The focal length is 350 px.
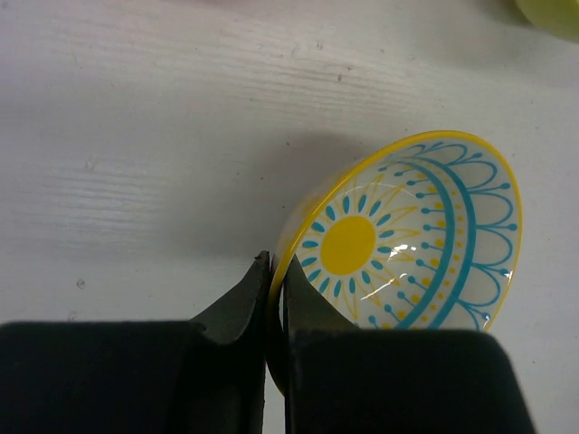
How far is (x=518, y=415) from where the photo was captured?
2.9cm

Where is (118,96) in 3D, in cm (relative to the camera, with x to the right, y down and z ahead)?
(-7.9, -5.6, 15.7)

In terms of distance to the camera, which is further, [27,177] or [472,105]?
[472,105]

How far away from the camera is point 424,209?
17.1cm

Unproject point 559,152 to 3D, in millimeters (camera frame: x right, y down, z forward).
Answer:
(167, -43, 220)

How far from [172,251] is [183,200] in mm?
29

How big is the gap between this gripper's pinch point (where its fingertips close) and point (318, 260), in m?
0.030

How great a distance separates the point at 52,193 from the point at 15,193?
0.015 meters

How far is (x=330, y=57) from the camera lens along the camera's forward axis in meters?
0.172

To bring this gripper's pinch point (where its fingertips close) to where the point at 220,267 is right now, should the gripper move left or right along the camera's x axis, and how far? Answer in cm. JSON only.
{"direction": "left", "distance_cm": 3.3}

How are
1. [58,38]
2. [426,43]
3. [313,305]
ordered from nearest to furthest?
[313,305]
[58,38]
[426,43]

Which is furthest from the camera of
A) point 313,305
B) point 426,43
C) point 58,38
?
point 426,43

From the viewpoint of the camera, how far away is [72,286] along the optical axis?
0.178m

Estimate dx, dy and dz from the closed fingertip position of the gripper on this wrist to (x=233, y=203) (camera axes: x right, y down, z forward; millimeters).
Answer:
(-24, -33, 35)

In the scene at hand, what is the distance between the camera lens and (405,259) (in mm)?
181

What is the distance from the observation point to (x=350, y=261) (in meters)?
0.177

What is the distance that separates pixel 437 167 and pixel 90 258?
0.566ft

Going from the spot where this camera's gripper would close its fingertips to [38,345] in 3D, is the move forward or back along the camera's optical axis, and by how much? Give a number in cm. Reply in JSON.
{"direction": "back", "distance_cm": 11.5}

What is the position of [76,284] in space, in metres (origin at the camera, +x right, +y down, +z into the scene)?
(-0.112, 0.033, 0.178)

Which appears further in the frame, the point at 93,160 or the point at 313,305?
the point at 93,160

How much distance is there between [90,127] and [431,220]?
166 mm

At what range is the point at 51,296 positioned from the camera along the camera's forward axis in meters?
0.177

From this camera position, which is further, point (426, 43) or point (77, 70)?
point (426, 43)

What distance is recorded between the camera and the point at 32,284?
173 mm

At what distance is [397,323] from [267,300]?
0.333 feet

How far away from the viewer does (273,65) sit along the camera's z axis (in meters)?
0.168

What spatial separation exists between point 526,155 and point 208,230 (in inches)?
7.72
